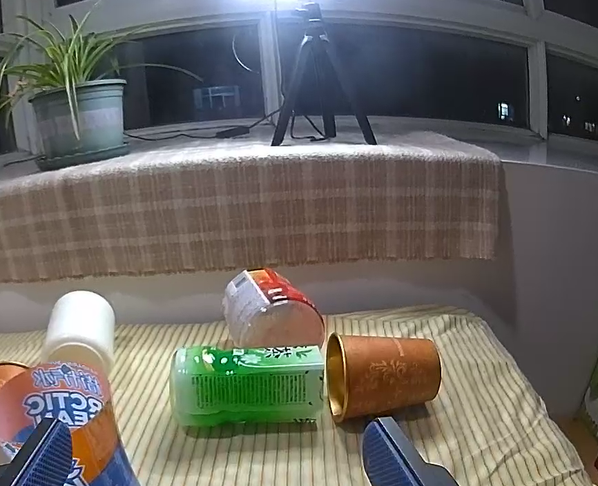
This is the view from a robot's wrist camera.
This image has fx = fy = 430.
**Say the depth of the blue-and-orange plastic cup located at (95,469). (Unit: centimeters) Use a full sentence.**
Measured from the camera, the blue-and-orange plastic cup located at (95,469) is 15.9 cm away.

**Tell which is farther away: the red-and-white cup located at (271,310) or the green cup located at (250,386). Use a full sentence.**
Comparing how far the red-and-white cup located at (271,310) and the green cup located at (250,386) are from the camera, the farther is the red-and-white cup.

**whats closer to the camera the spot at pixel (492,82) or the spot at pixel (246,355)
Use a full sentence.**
In the comparison between the spot at pixel (492,82) and the spot at pixel (246,355), the closer to the camera is the spot at pixel (246,355).

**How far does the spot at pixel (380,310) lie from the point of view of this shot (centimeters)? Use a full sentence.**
The distance from the camera to the spot at pixel (380,310) is 49.2 cm.

